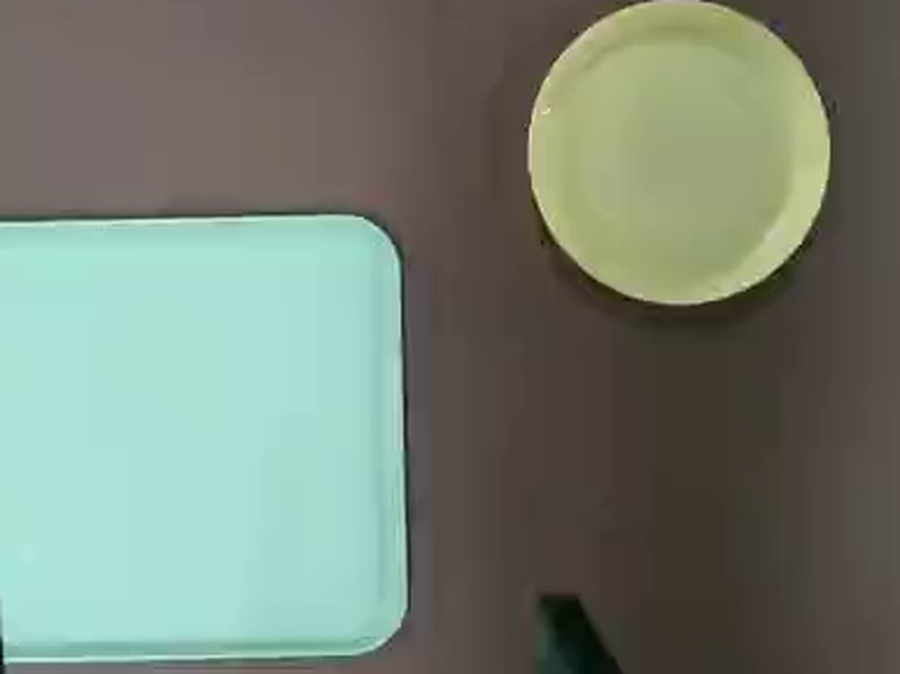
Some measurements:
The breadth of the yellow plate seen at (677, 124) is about 18.5 cm.
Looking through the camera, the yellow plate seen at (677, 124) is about 56.2 cm away.
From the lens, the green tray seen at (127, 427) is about 55.5 cm away.
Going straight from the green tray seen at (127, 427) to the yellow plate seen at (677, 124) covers 38.9 cm.
